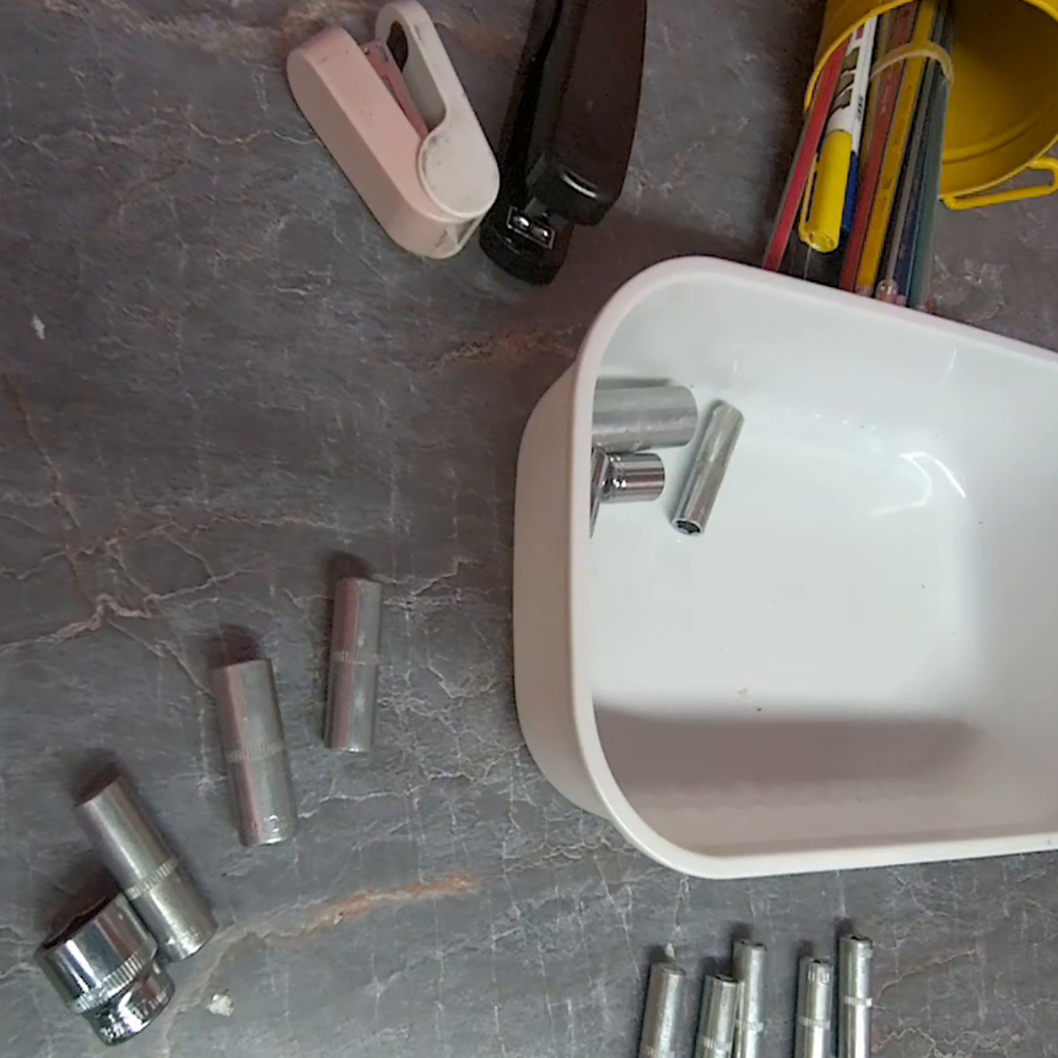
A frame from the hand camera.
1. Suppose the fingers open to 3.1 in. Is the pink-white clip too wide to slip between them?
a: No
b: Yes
a
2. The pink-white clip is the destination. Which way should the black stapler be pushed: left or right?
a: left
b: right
a
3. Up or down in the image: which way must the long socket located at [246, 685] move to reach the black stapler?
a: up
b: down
a
